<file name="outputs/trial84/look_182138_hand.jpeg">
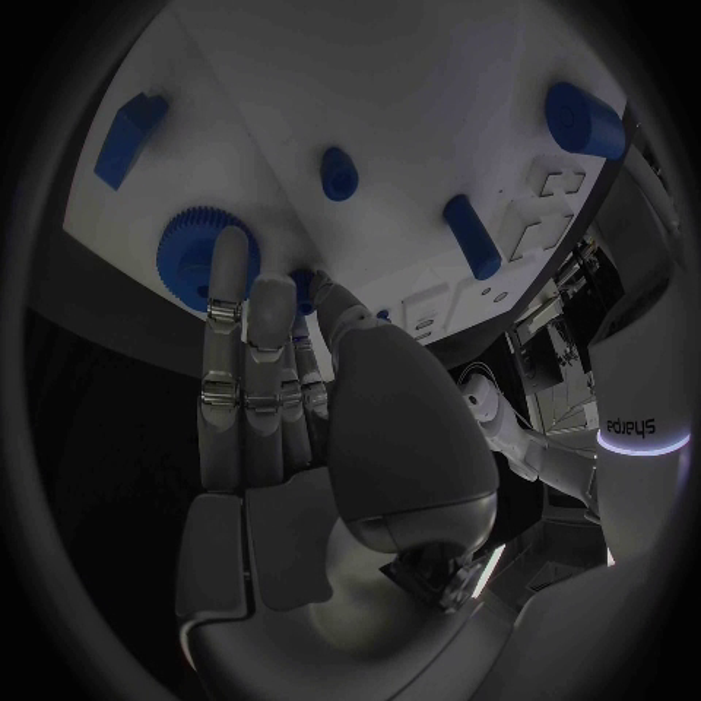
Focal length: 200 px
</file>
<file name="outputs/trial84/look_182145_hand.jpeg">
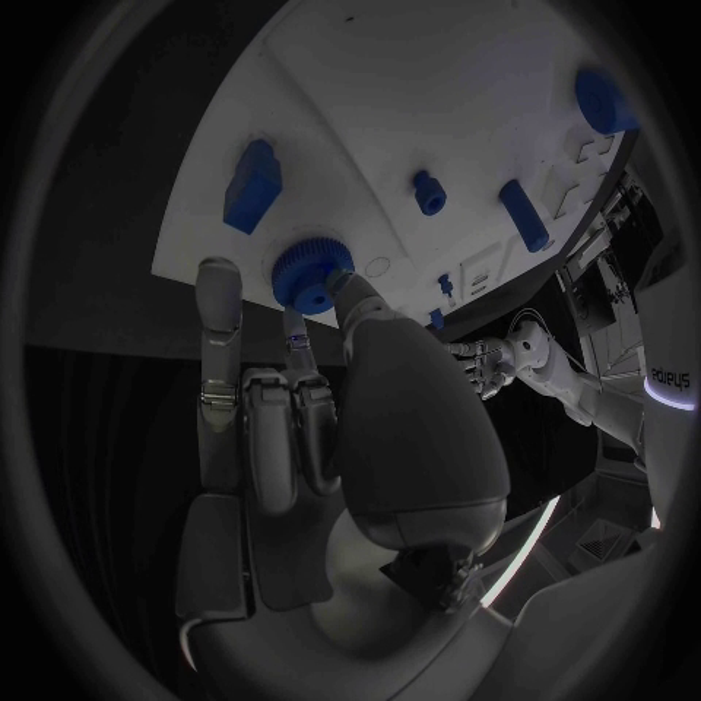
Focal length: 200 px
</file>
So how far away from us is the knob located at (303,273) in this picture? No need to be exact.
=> 0.12 metres
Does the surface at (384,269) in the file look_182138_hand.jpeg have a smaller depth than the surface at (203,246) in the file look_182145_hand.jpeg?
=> No
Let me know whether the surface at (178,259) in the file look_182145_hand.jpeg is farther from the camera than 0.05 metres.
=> Yes
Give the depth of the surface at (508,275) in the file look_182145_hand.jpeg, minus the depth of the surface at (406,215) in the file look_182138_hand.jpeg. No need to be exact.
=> 0.15 metres
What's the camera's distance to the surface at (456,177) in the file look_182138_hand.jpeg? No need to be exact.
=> 0.08 metres
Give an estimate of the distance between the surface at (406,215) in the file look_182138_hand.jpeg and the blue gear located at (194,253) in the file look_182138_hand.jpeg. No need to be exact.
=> 0.11 metres
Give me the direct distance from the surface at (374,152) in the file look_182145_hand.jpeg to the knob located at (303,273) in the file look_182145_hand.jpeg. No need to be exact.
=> 0.08 metres
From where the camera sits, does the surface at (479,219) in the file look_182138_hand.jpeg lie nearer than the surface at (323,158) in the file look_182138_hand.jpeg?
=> No
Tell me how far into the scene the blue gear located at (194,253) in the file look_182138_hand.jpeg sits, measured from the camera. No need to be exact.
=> 0.08 metres
